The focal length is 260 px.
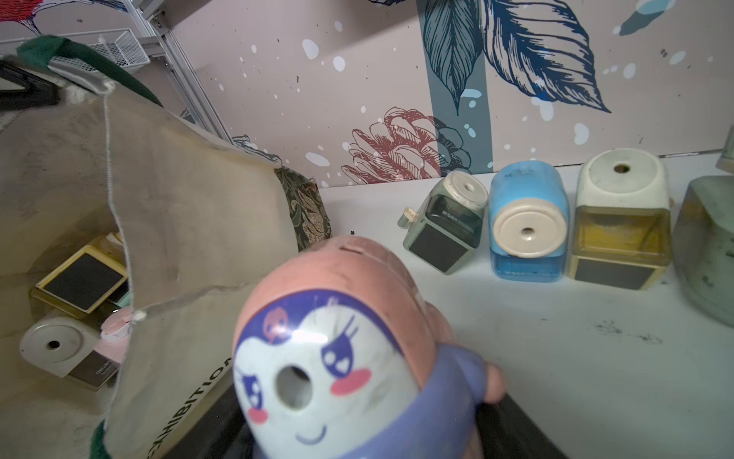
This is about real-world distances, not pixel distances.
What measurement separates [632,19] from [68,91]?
0.556 meters

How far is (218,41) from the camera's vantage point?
21.24 inches

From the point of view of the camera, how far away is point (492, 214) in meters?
0.213

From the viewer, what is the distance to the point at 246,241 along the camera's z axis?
0.699 feet

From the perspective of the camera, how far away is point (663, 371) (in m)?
0.156

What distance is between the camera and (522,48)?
1.128 feet

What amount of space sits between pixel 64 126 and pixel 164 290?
0.189m

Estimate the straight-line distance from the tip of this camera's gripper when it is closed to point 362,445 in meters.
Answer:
0.041

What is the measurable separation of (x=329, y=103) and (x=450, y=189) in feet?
1.182

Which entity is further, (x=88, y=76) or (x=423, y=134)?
(x=423, y=134)

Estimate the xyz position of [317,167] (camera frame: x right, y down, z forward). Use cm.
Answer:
(-11.3, -13.1, 61.1)

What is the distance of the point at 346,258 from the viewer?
70 mm

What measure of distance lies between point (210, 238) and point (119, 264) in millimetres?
177

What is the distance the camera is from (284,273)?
0.224ft

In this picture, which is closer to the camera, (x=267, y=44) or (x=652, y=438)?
(x=652, y=438)

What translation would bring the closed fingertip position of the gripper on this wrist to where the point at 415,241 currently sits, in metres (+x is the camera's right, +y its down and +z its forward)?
(0.049, -0.038, 0.158)

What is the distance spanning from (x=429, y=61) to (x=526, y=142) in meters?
0.189

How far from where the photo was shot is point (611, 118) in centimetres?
33.9

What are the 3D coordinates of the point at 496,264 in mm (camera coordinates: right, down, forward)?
(122, 32, 238)

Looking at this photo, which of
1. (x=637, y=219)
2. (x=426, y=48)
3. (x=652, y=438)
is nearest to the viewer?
(x=652, y=438)

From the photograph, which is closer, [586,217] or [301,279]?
[301,279]

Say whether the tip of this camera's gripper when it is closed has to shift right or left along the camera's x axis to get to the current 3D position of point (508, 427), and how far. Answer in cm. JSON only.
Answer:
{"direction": "right", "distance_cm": 3.2}

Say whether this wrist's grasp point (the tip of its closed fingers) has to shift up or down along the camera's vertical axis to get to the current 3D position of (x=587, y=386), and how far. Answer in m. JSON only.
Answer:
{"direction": "down", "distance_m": 0.043}

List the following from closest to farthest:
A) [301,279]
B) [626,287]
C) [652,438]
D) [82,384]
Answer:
[301,279]
[652,438]
[626,287]
[82,384]

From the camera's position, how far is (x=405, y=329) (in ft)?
0.207

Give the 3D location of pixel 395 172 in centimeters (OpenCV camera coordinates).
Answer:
(6.2, -10.3, 52.5)

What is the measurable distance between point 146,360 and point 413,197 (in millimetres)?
355
